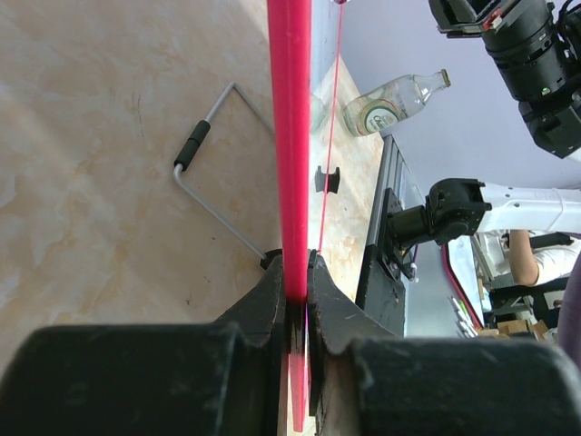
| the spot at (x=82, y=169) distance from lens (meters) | 0.199 |
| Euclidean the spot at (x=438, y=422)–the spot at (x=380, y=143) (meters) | 0.777 |
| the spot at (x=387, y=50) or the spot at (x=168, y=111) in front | spot at (x=168, y=111) |
